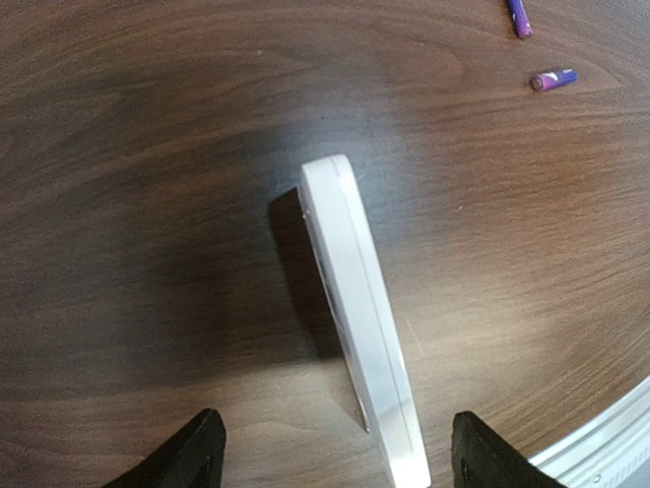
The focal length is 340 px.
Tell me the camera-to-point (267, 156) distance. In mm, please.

153 millimetres

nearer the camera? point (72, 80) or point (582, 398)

Point (72, 80)

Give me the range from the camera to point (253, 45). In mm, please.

149 millimetres

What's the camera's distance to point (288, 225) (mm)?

157 millimetres

